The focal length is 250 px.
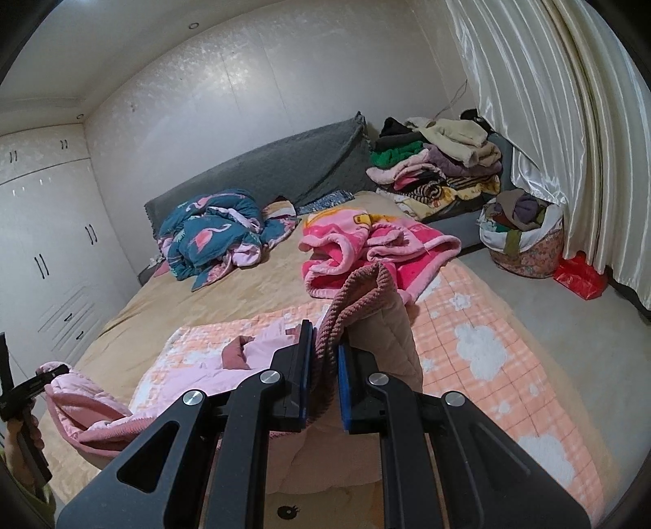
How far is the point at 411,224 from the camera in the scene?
0.886 m

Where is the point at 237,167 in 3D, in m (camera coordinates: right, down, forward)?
(-0.733, -0.836, 1.892)

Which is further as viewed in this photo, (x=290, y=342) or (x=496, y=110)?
(x=496, y=110)

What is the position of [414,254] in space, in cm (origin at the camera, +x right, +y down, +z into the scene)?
(27.1, -3.9, 71.7)

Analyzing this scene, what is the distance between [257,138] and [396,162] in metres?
1.236

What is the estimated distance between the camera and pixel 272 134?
1.931 meters

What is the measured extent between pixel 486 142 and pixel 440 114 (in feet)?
2.225

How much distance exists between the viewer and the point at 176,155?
1930 mm

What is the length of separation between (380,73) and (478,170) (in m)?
1.280

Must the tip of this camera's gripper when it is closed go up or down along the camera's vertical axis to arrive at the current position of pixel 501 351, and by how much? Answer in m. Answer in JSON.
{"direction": "down", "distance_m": 0.120}

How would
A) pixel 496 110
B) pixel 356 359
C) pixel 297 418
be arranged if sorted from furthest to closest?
pixel 496 110 > pixel 356 359 > pixel 297 418

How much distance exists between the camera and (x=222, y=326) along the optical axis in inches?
29.84

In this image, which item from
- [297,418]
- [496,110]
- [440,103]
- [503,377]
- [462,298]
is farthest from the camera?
[440,103]

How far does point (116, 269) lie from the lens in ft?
6.951

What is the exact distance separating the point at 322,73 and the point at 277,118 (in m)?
0.581

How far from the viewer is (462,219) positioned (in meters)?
1.388

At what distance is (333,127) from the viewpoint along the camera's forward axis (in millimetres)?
1833

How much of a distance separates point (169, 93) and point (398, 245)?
8.365 ft

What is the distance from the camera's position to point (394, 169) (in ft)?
4.716

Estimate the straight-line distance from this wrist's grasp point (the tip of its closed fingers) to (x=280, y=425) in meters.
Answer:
0.068

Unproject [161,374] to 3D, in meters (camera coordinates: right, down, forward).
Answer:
(-0.500, 0.329, 0.594)

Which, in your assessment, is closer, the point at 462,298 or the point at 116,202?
the point at 462,298

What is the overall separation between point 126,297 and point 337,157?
2.681 meters

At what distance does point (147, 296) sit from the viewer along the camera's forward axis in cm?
134.4

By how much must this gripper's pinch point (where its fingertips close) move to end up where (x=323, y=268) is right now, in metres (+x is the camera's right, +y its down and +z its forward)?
(-0.003, -0.031, 0.609)

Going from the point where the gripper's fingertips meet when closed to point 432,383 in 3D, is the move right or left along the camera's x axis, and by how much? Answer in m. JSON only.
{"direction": "right", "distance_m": 0.189}

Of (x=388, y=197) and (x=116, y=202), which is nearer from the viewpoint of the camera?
(x=388, y=197)
